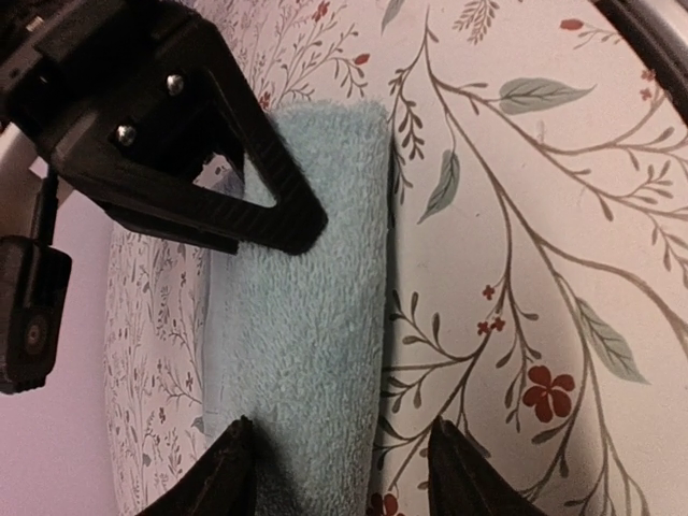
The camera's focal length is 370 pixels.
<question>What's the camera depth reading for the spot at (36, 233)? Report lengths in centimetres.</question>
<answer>9.8</answer>
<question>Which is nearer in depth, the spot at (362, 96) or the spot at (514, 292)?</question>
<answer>spot at (514, 292)</answer>
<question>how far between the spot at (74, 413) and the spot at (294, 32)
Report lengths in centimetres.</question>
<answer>63.3</answer>
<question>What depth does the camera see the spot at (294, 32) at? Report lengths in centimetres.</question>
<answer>22.8</answer>
